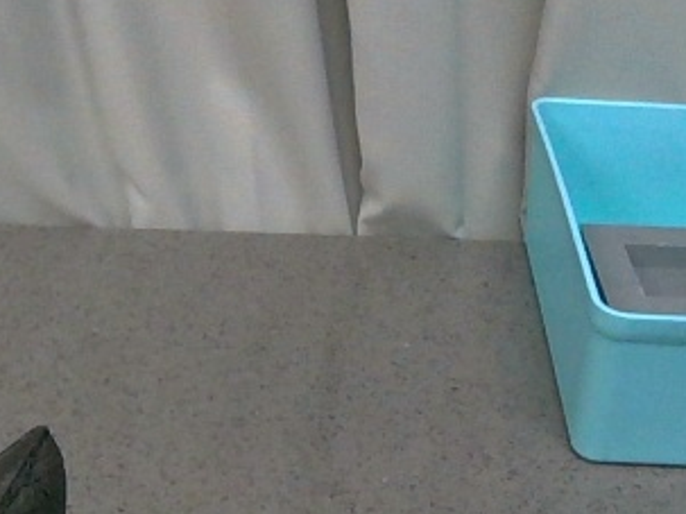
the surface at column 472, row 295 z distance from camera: 0.591 m
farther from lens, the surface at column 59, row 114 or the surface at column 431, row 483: the surface at column 59, row 114
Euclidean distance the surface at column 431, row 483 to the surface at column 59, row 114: 0.363 m
